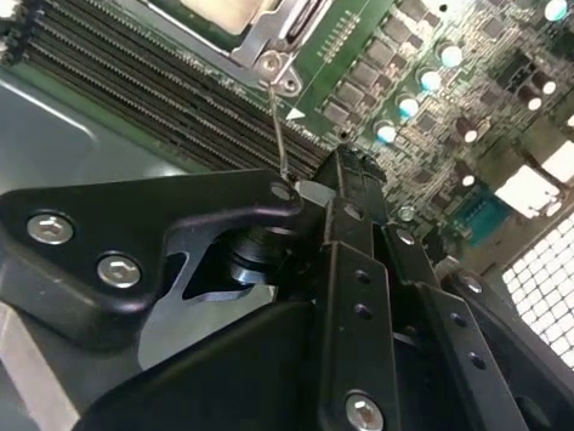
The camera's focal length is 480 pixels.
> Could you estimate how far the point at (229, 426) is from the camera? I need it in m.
0.061 m
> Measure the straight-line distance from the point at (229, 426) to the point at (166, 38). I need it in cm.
17.1 cm
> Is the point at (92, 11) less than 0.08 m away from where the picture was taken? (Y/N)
N
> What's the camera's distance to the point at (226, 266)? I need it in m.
0.108 m
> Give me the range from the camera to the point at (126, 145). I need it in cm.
22.1 cm
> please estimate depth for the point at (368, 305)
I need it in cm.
8.4 cm
